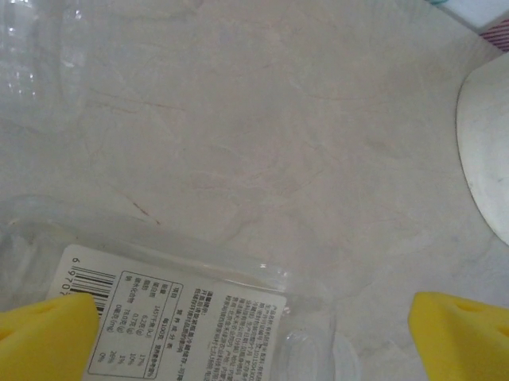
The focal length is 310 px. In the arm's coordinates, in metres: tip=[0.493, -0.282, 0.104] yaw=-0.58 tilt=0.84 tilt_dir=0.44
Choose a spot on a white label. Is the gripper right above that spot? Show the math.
White label: pixel (176, 325)
Spot straight below the gripper: (215, 301)
Offset right in the picture ≈ -0.014 m
Offset up in the picture ≈ -0.007 m
Picture right, in the arm's axes = (cos(yaw), sin(yaw)) = (cos(-0.58), sin(-0.58)) = (0.836, -0.548)
Picture up, in the arm's axes = (-sin(yaw), cos(yaw)) = (0.548, 0.836)
Move = offset right × picture right + offset up × picture up = -0.014 × (0.836, -0.548) + (-0.007) × (0.548, 0.836) = (-0.016, 0.002) m
Target = tip + move = (0.493, -0.282) + (-0.016, 0.002) = (0.477, -0.280) m
Distance to move = √((-0.016)² + 0.002²) = 0.016 m
Lined up (within 0.02 m)? 0.016 < 0.02, so yes
